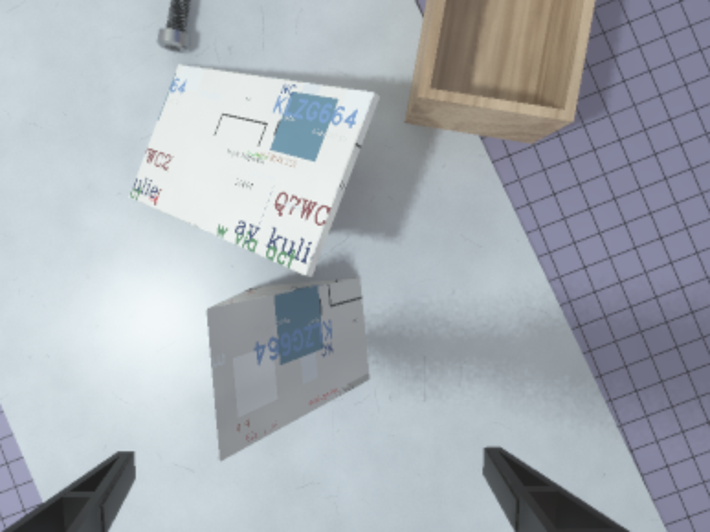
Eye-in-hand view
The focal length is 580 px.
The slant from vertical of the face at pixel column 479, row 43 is 90°.
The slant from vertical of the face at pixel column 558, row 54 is 0°.
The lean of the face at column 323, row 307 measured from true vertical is 29°.
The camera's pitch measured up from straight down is 2°.
